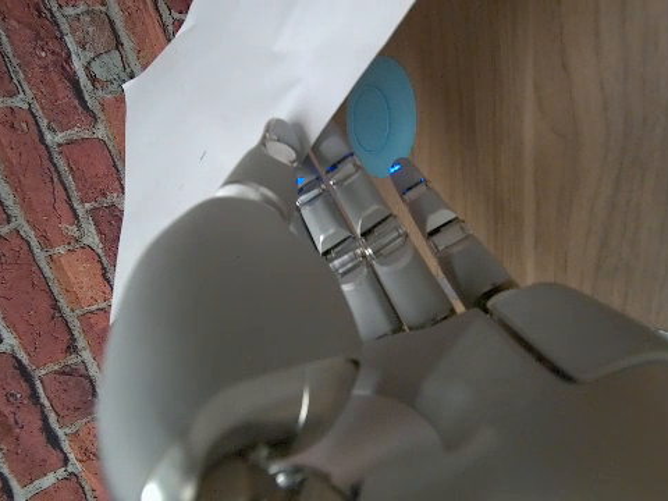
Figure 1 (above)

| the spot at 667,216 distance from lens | 14.8 centimeters. |
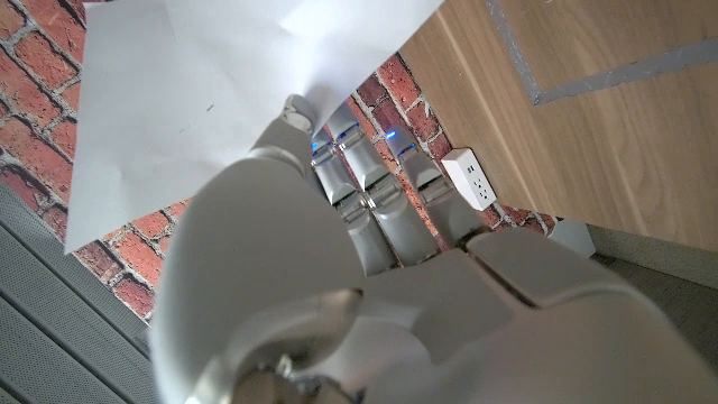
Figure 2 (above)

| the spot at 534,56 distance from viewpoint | 33.1 centimeters. |
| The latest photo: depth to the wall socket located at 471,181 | 59.4 centimeters. |
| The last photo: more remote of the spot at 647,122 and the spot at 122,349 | The spot at 122,349. |
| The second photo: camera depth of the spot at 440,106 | 58.7 centimeters. |
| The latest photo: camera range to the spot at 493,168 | 55.9 centimeters. |
